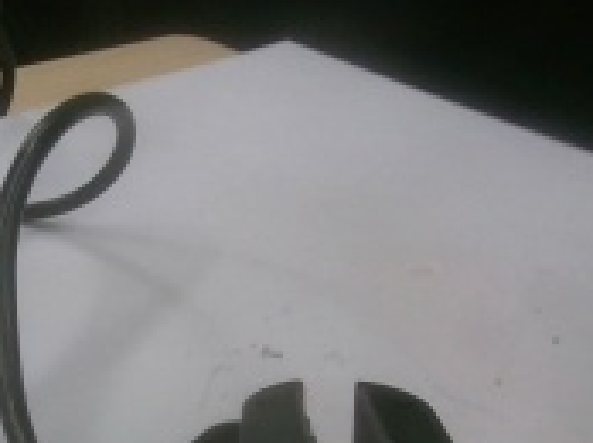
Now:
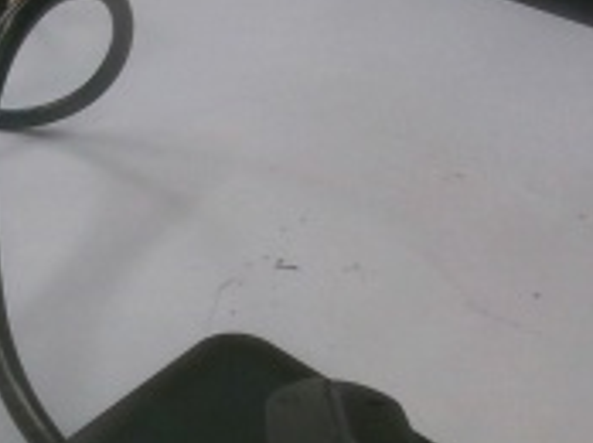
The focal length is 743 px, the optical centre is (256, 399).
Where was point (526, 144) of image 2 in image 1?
[485, 242]
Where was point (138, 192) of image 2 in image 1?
[134, 282]
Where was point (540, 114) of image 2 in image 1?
[496, 214]
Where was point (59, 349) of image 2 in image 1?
[65, 428]
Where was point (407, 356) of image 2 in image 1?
hidden
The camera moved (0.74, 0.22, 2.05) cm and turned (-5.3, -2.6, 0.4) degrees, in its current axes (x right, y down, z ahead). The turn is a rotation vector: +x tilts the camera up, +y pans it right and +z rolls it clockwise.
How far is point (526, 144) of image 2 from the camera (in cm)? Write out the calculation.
Match in image 1: (485, 242)
Lens distortion: small
Without the rotation = (485, 242) rotated by (5.3, 2.6, -0.4) degrees = (527, 164)
Parallax in y = 164 - 144 = 20 px
Pixels from centre = 164 - 399 = -235 px
Depth = (focal length * move down - pixels from centre * move ahead) / parallax = (743 * 0.22 - (-235) * 2.05) / 20 = (163.46 - (-481.75)) / 20 = 645.21 / 20 = 32.3 cm
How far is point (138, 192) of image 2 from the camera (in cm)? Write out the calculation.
Match in image 1: (134, 282)
Lens distortion: small
Without the rotation = (134, 282) rotated by (5.3, 2.6, -0.4) degrees = (165, 212)
Parallax in x = 165 - 138 = 27 px
Pixels from centre = 165 - 256 = -91 px
Depth = (focal length * move right - pixels from centre * move ahead) / parallax = (743 * 0.74 - (-91) * 2.05) / 27 = (549.82 - (-186.55)) / 27 = 736.37 / 27 = 27.3 cm
